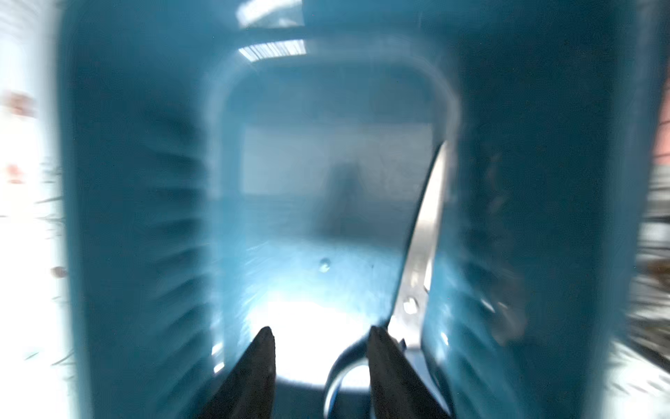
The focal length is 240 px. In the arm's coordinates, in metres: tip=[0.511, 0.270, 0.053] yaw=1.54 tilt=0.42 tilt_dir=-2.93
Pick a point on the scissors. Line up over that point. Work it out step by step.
Scissors: pixel (420, 236)
Spot straight below the gripper: (333, 300)
Error right in the image: about 0.046 m
Error up in the image: about 0.034 m
Image right, in the arm's axes = (cos(yaw), sin(yaw)) = (cos(1.54), sin(1.54)) = (0.031, 1.000)
Image up, in the arm's axes = (-sin(yaw), cos(yaw)) = (-1.000, 0.031)
Move = error right * image right + error up * image up = 0.046 * (0.031, 1.000) + 0.034 * (-1.000, 0.031) = (-0.033, 0.047) m
Target = tip + move = (0.511, 0.270) + (-0.033, 0.047) = (0.478, 0.317) m
Distance to move = sqrt((-0.033)^2 + 0.047^2) = 0.057 m
Lined up before the move (within 0.02 m)? 0.057 >= 0.02, so no
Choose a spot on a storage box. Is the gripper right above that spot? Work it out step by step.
Storage box: pixel (126, 218)
Spot straight below the gripper: (333, 300)
Error right in the image: about -0.076 m
Error up in the image: about 0.047 m
Image right, in the arm's axes = (cos(yaw), sin(yaw)) = (cos(1.54), sin(1.54)) = (0.031, 1.000)
Image up, in the arm's axes = (-sin(yaw), cos(yaw)) = (-1.000, 0.031)
Move = error right * image right + error up * image up = -0.076 * (0.031, 1.000) + 0.047 * (-1.000, 0.031) = (-0.049, -0.075) m
Target = tip + move = (0.511, 0.270) + (-0.049, -0.075) = (0.462, 0.195) m
Distance to move = sqrt((-0.049)^2 + (-0.075)^2) = 0.090 m
Lined up (within 0.02 m)? 0.090 >= 0.02, so no
